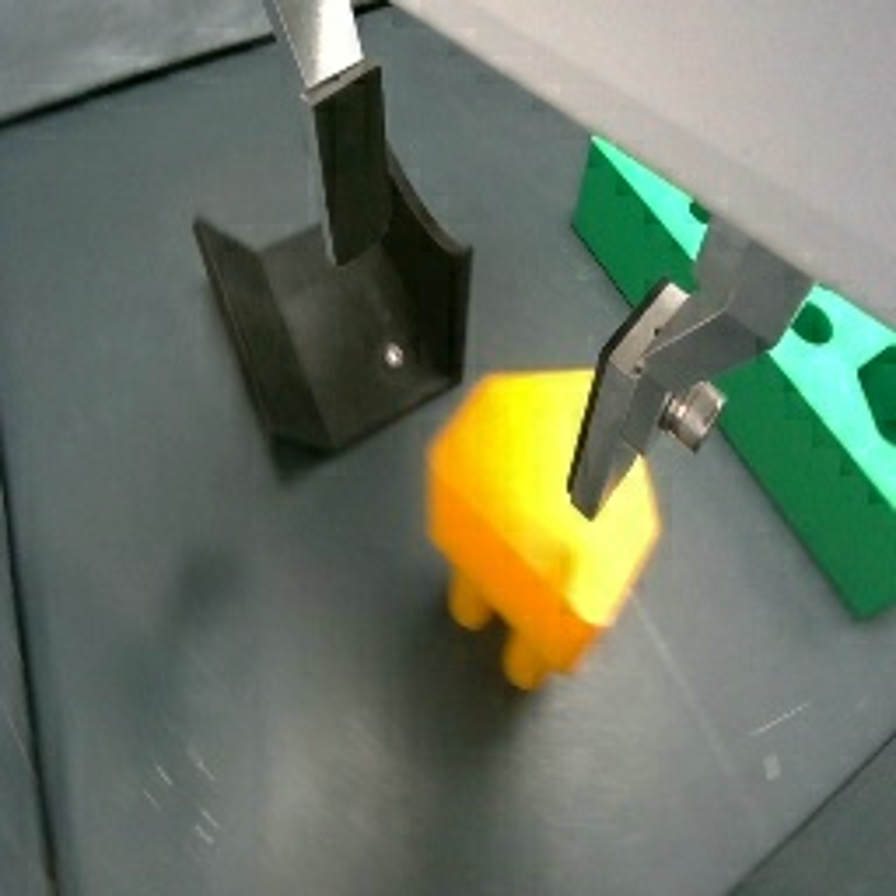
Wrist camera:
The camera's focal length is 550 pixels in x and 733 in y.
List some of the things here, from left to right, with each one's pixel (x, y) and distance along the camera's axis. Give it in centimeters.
- black plastic holder: [330, 355], 30.0 cm
- yellow plastic block: [509, 530], 15.8 cm
- green block with holes: [813, 418], 24.3 cm

